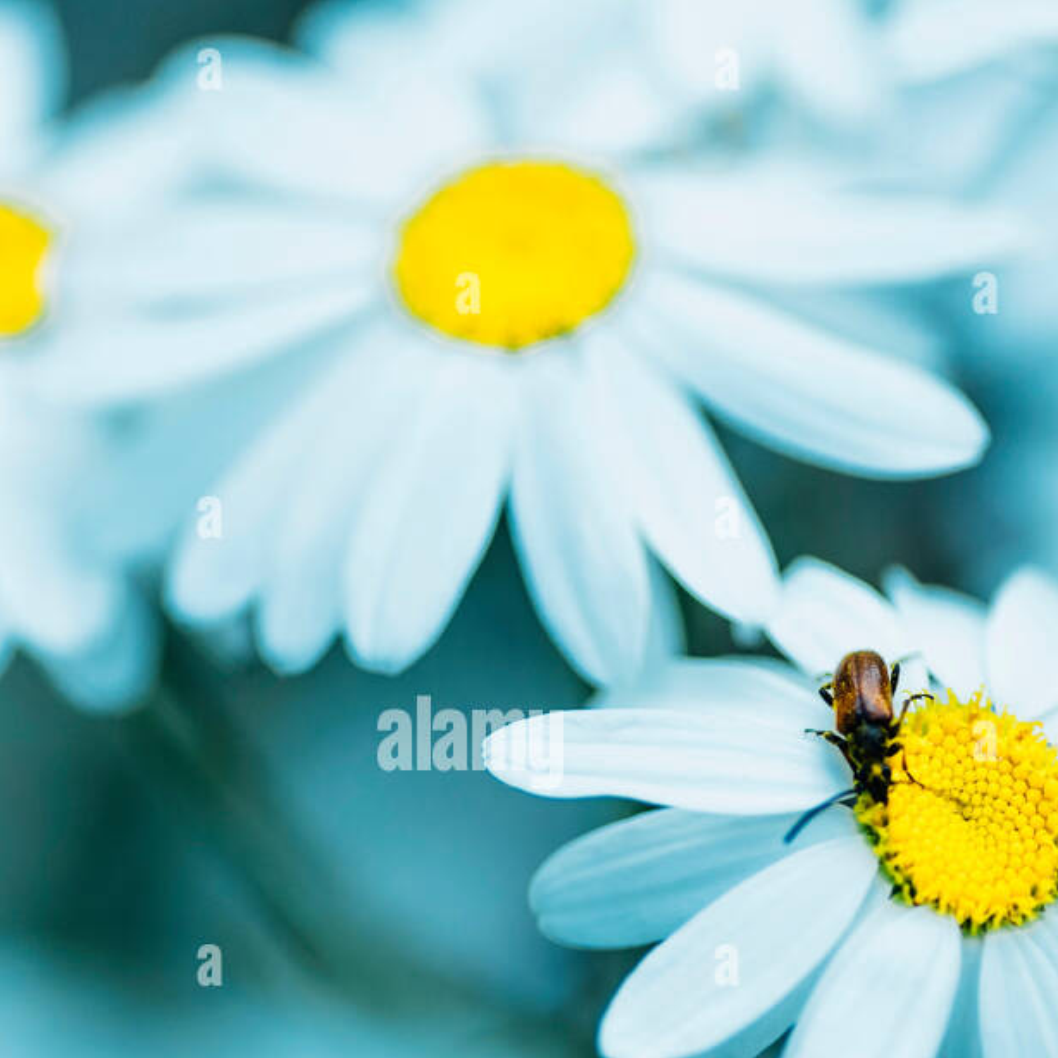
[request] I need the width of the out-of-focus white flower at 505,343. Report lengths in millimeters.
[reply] About 46 millimeters.
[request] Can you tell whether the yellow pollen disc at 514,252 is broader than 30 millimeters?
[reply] No.
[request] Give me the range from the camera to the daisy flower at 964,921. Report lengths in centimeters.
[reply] About 10.3 centimeters.
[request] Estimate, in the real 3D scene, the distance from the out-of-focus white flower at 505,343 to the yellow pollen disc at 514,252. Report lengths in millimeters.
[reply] About 5 millimeters.
